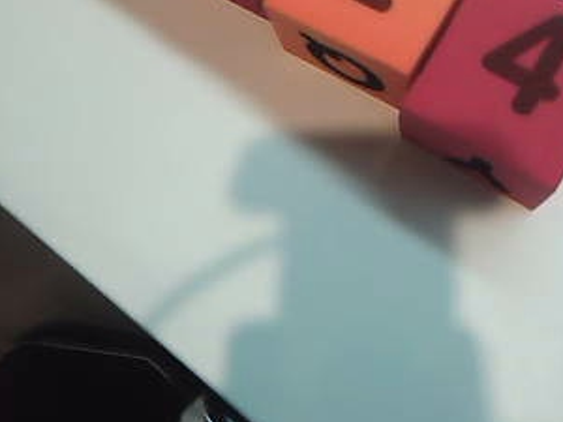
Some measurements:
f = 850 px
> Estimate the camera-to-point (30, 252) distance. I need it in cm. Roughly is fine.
109
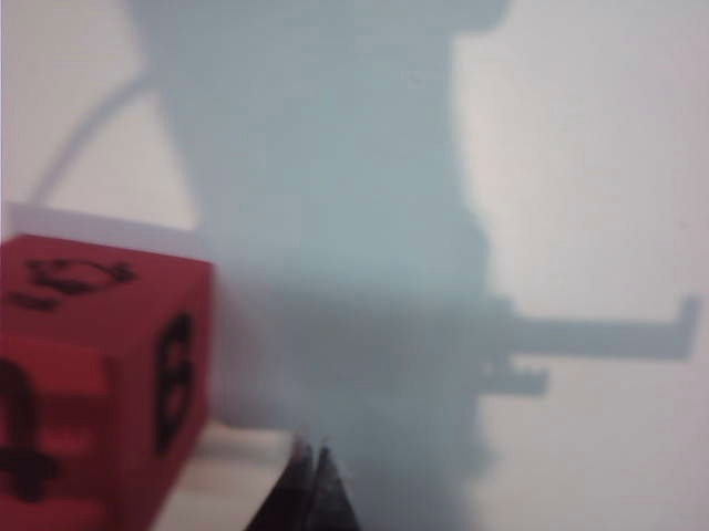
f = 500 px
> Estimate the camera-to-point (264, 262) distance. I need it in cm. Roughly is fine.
14
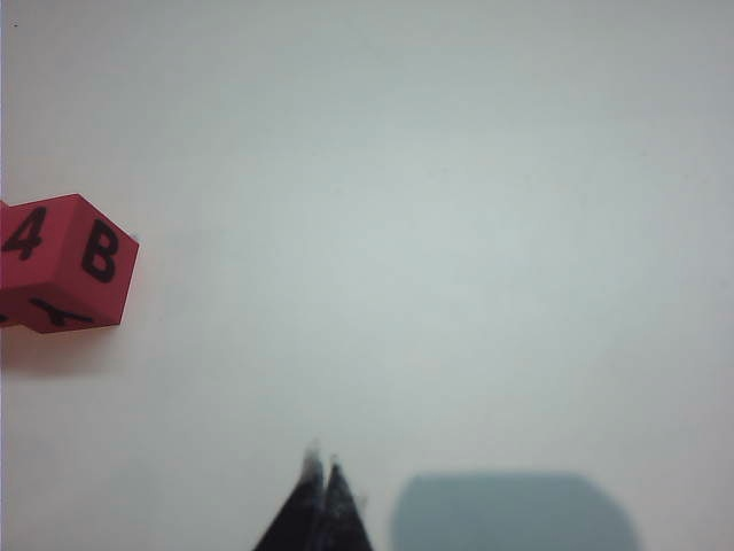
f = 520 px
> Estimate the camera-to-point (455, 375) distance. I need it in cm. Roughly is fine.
23
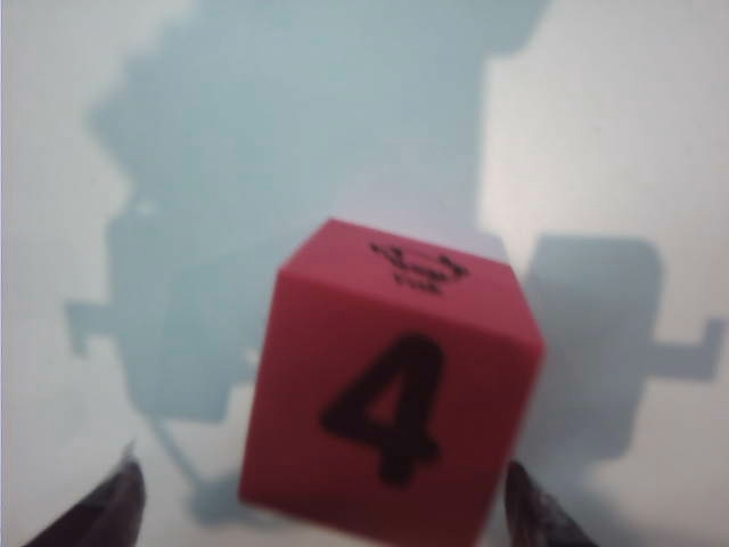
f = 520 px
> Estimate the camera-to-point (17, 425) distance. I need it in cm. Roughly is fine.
18
